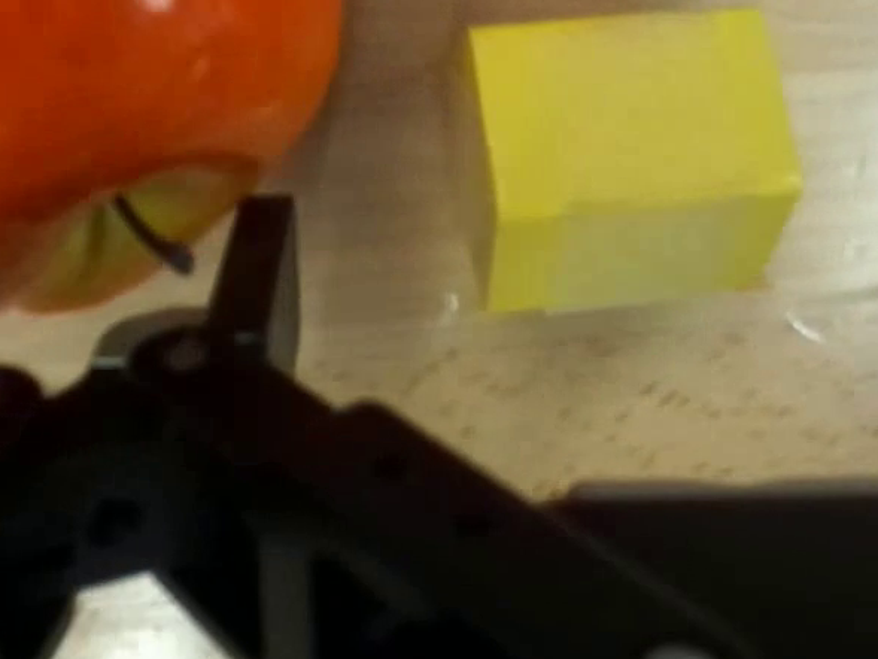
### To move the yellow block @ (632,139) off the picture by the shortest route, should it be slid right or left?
right

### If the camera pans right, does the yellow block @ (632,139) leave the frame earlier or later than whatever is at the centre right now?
later

